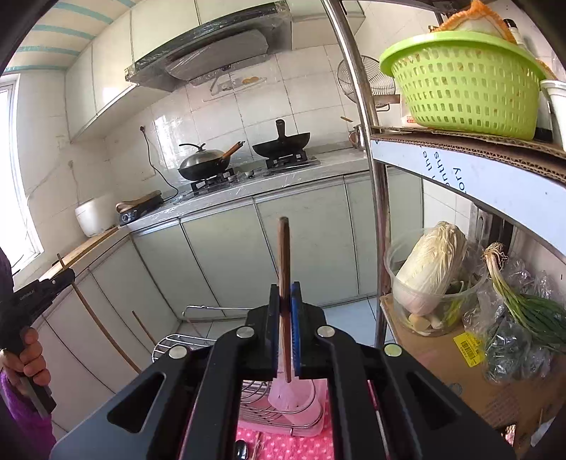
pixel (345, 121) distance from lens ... 123.7 cm
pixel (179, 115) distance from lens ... 125.0 cm
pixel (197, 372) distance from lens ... 6.4 cm
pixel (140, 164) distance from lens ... 139.6 cm
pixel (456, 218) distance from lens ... 62.6 cm
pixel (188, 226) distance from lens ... 98.3 cm
